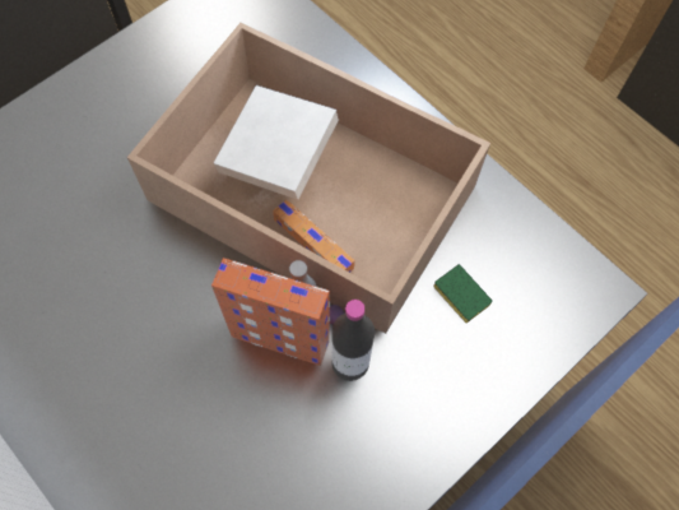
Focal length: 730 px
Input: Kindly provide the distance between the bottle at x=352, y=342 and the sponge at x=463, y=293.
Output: 0.34 meters
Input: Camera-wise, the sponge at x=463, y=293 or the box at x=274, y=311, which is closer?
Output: the box
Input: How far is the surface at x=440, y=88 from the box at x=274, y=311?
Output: 1.63 meters
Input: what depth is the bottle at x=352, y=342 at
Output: 1.24 meters
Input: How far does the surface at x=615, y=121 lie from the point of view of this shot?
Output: 2.59 meters
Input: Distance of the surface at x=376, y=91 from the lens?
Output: 1.51 meters
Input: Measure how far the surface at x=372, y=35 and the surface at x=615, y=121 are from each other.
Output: 0.93 meters
